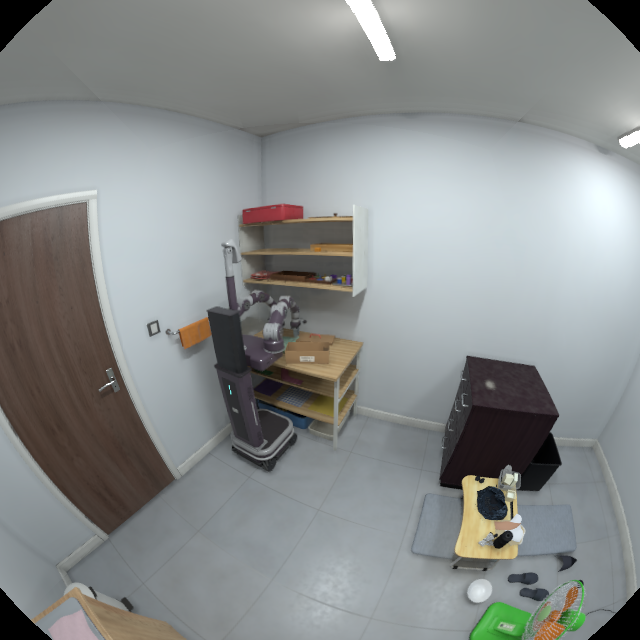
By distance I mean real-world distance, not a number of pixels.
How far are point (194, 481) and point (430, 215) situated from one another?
8.603 feet

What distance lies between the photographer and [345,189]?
1700mm

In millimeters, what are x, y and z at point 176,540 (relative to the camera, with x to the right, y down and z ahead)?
(-940, 1445, 997)

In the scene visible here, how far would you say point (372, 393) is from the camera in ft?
7.18

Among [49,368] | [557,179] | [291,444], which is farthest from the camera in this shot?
[291,444]

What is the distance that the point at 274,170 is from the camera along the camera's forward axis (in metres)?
1.88

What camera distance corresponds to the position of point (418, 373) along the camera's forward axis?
192.5 centimetres

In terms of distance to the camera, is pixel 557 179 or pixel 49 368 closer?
pixel 49 368

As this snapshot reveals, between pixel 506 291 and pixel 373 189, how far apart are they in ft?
3.93

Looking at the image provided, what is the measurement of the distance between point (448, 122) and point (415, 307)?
1.40m

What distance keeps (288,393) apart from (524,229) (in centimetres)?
233.5

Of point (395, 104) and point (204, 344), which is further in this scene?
point (204, 344)

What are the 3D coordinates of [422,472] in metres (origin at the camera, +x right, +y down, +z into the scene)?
(0.797, 1.186, 1.593)

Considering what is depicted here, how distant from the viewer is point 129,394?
1.18 m

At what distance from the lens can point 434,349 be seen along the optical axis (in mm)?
1802

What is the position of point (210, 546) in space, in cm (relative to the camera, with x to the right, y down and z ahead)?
(-69.2, 143.1, 101.9)

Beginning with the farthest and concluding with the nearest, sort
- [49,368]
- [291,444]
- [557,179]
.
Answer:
[291,444]
[557,179]
[49,368]

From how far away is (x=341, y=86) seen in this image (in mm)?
1014

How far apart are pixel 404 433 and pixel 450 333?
99.9cm

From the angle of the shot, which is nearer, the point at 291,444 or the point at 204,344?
the point at 204,344

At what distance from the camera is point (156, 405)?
1362 millimetres

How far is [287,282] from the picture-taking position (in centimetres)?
184.4

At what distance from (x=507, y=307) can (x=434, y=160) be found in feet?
3.76
